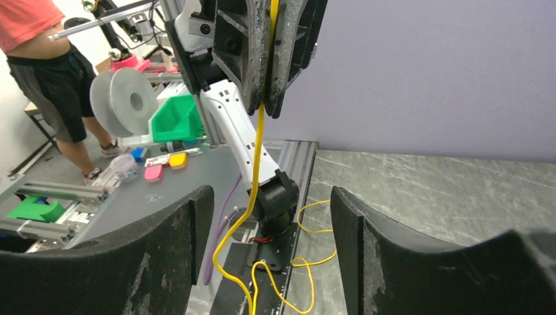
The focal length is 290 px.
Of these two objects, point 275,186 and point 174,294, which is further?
point 275,186

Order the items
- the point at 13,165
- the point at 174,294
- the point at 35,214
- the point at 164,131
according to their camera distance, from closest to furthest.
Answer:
the point at 174,294
the point at 35,214
the point at 164,131
the point at 13,165

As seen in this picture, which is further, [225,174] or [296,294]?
[225,174]

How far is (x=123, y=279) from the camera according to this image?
6.5 cm

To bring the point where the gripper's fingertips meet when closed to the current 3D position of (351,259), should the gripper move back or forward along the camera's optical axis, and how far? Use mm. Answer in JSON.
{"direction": "back", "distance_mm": 46}

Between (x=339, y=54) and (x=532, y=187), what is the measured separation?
1.692ft

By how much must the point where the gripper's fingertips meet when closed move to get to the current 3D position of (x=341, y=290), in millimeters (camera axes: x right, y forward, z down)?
(108, 348, 217)

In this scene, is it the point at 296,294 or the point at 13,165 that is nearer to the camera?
the point at 296,294

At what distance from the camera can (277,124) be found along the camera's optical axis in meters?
0.80

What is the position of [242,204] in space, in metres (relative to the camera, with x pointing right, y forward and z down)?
(-0.095, 0.663, 0.112)

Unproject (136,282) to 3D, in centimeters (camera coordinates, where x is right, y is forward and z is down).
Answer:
(-3.6, 7.0, 3.1)

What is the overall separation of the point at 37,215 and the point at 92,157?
174.6 cm

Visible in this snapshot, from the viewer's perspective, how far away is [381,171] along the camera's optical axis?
70.1 cm

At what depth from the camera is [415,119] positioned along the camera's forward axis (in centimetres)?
69.2

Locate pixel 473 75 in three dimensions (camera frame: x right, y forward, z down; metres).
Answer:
(0.405, 0.600, -0.171)

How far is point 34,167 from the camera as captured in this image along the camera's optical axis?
86.72 inches

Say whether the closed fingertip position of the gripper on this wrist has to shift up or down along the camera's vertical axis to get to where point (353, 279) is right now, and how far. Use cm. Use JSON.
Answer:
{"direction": "down", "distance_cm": 2.6}

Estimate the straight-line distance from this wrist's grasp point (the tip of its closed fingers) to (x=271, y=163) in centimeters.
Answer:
35.8

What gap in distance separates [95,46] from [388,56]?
2534 mm

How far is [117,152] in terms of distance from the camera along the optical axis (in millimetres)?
2190

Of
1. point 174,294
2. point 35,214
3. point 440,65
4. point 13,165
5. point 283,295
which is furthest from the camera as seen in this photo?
point 13,165

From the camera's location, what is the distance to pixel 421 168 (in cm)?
69.7

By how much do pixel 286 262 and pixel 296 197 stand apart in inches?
5.16

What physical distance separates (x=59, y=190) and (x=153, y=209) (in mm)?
276

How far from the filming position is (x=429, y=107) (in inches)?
26.17

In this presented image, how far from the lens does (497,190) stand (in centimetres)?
62.0

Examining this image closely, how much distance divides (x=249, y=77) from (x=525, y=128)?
786mm
